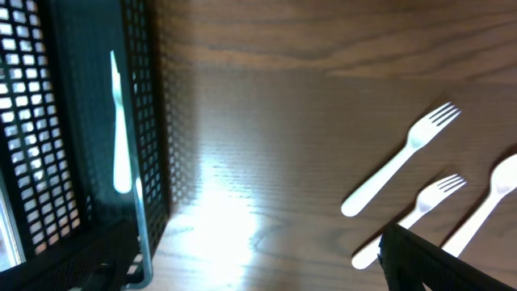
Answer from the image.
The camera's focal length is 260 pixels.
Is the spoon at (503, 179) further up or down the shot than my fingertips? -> Up
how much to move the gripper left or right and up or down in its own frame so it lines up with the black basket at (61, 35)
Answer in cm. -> Left: 20.3 cm and up: 6.2 cm
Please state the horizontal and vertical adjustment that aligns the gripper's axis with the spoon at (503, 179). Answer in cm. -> Right: 27.4 cm and down: 8.4 cm
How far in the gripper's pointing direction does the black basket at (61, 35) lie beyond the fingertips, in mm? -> 219 mm
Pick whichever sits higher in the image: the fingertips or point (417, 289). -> The fingertips
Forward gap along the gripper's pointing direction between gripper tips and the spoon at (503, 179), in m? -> 0.177 m
